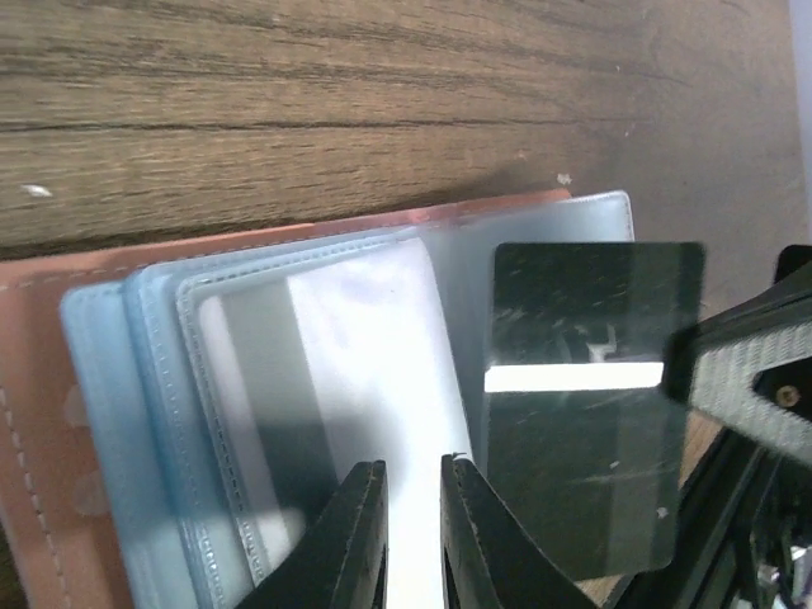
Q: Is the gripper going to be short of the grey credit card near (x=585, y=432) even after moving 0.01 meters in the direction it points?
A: yes
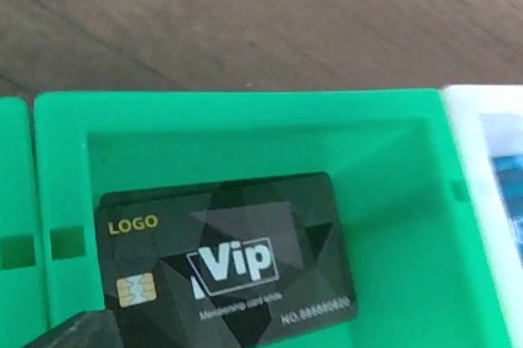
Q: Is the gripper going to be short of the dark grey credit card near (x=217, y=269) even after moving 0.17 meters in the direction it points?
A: no
